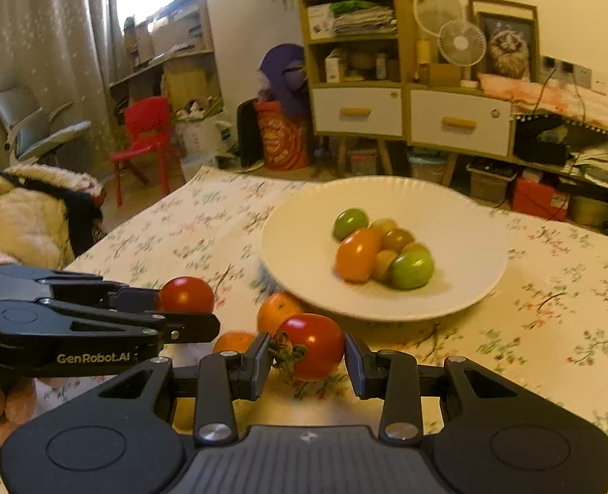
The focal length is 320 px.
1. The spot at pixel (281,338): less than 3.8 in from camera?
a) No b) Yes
a)
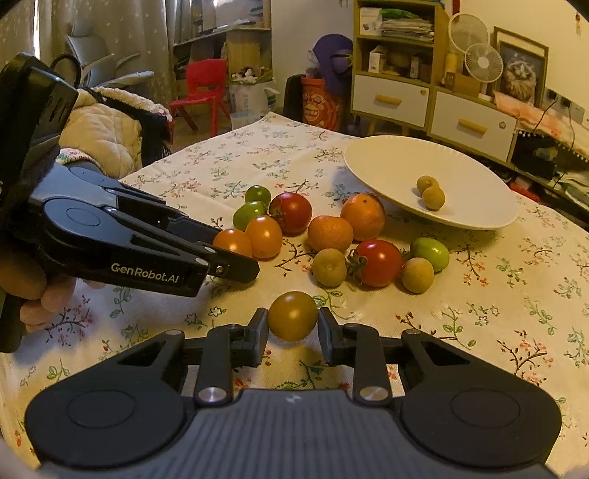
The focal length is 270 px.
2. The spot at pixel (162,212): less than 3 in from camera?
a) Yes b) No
b)
